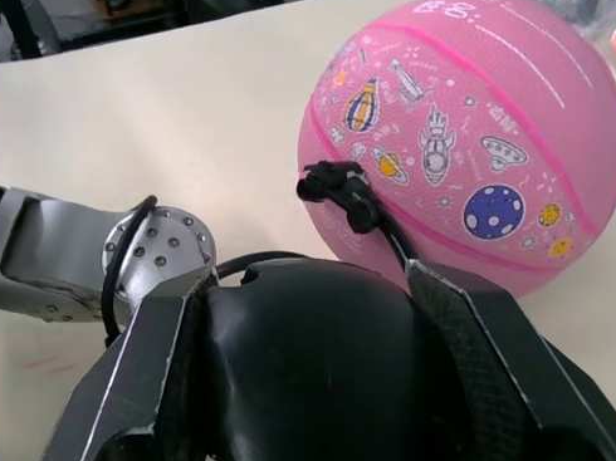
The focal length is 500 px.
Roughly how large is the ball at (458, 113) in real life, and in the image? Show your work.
True size ≈ 15.5 cm
Edge pixels: (352, 37), (607, 221)
Size in the image = √((607 - 352)² + (221 - 37)²) = 314 px
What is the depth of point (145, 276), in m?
0.234
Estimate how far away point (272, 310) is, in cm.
7.6
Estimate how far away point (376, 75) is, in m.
0.230
